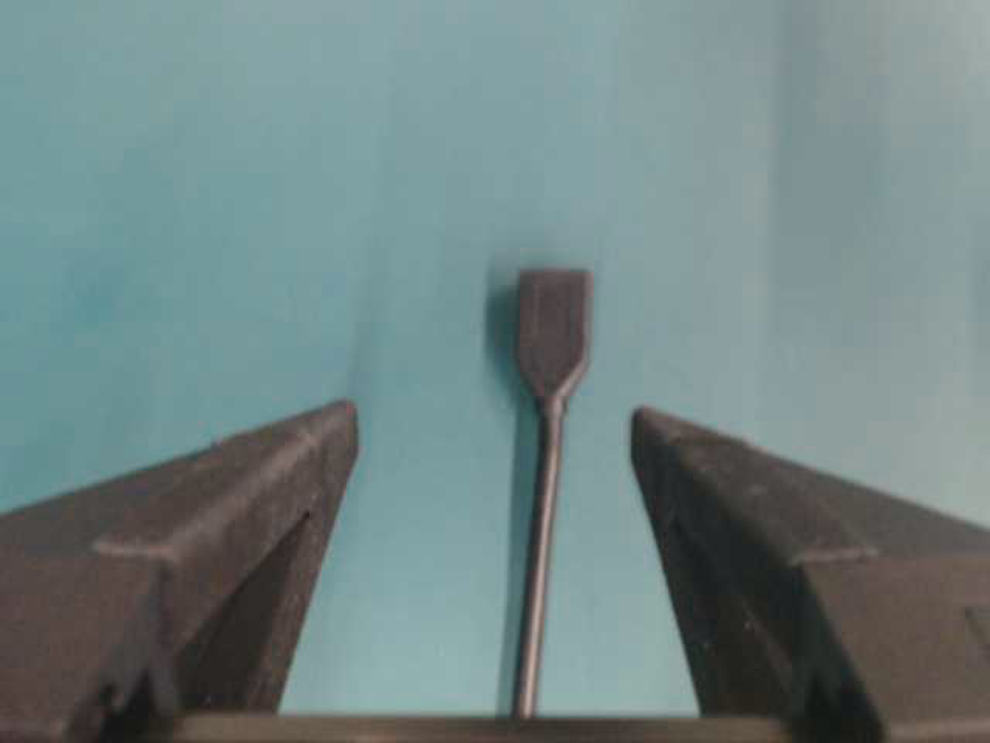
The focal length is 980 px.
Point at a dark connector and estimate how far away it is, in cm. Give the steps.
Position in the image: (553, 328)
Edges: (542, 656), (555, 269)
Size in pixels = √((555 − 542)² + (656 − 269)²) = 387 px
True size ≈ 9.3 cm
Distance from the camera = focal length × true size ÷ size in pixels = 980 × 9.3 ÷ 387 = 23.6 cm
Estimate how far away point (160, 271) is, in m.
0.244
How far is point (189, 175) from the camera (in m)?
0.248
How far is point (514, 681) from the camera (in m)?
0.234
